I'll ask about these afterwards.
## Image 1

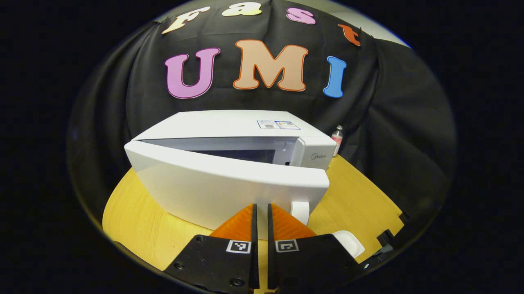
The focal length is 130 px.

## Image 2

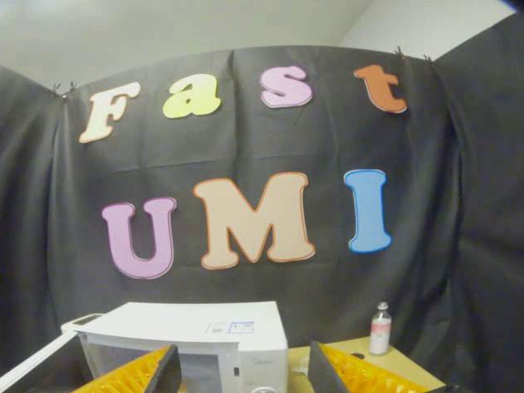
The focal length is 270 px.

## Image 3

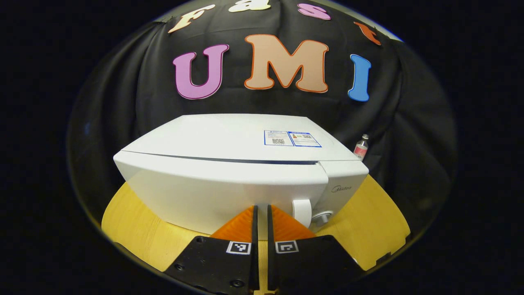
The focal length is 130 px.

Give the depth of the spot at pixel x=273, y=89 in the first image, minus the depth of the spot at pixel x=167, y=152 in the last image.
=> 15.9 in
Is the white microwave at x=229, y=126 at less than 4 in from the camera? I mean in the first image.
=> no
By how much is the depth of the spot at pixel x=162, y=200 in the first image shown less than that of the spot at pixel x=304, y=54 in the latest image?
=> 7.0 in
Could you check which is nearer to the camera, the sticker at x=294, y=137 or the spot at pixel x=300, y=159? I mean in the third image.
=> the spot at pixel x=300, y=159
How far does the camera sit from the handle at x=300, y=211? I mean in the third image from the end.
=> 5.1 in
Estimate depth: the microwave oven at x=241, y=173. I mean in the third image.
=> 4.9 in
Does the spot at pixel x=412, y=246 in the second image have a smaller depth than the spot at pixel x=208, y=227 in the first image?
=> no
